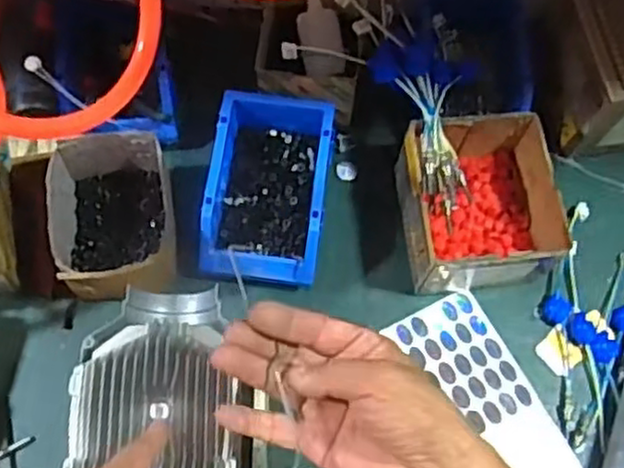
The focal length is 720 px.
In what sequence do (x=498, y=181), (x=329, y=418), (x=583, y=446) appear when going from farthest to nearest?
(x=498, y=181)
(x=583, y=446)
(x=329, y=418)

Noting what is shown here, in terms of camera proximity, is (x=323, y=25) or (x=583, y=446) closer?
(x=583, y=446)

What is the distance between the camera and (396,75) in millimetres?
691

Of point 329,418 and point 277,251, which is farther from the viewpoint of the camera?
point 277,251

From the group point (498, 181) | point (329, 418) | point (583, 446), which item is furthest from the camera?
point (498, 181)

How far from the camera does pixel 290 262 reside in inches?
28.23

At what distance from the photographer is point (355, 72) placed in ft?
2.644

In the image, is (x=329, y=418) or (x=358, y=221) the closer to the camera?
(x=329, y=418)

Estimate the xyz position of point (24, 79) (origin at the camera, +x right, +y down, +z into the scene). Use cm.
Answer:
(-28.3, -15.2, 70.8)

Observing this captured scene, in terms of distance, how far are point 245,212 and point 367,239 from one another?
0.134 m

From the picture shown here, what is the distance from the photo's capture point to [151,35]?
39.8 cm

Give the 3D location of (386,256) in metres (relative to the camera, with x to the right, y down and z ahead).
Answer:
(0.079, 0.024, 0.769)

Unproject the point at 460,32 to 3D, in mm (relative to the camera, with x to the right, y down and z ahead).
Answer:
(166, -225, 807)

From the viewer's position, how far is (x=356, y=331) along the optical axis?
17.90 inches

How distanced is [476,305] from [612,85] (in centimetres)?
25.2

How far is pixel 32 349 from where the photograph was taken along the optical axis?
28.07 inches

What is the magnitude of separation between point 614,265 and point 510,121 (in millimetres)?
196

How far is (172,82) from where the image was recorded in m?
0.779

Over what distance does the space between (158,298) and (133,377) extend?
102 millimetres

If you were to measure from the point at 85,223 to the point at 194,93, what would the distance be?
0.184 metres

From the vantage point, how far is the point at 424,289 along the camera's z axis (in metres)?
0.745

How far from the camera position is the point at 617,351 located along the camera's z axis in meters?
0.725

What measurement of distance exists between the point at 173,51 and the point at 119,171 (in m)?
0.143
